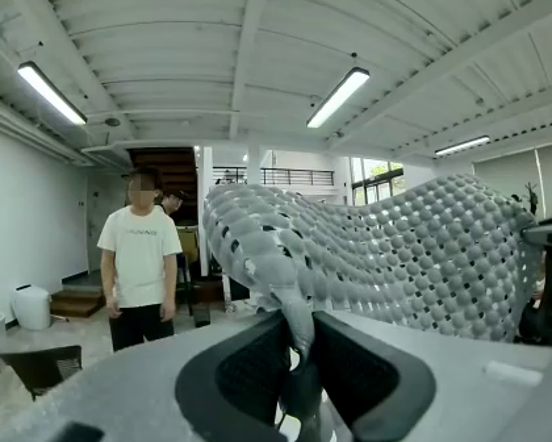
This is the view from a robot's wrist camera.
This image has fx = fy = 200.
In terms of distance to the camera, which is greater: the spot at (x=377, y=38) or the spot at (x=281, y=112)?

the spot at (x=281, y=112)

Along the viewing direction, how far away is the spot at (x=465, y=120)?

2.32 m

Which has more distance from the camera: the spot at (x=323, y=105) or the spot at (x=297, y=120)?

the spot at (x=297, y=120)

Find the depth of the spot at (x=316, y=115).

2.19 m

